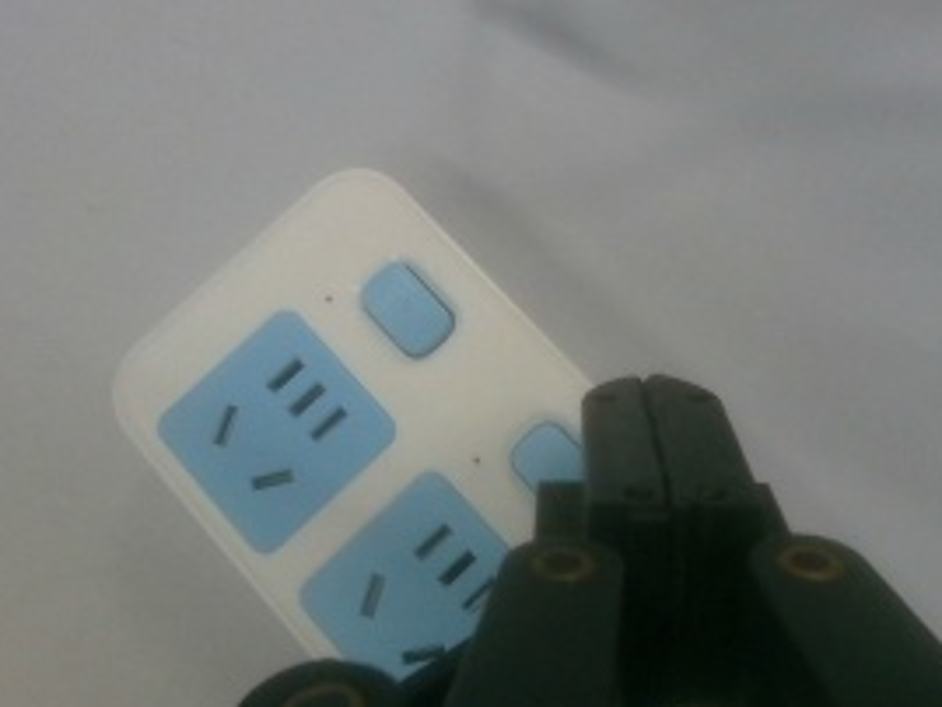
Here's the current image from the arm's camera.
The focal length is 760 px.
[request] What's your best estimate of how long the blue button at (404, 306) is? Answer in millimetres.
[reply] 18 millimetres
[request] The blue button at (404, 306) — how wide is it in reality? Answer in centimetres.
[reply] 1.2 centimetres
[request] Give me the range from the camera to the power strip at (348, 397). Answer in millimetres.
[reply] 141 millimetres
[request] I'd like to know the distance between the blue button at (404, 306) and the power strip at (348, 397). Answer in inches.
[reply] 0.8 inches
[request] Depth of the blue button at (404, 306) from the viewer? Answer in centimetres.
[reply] 14.3 centimetres
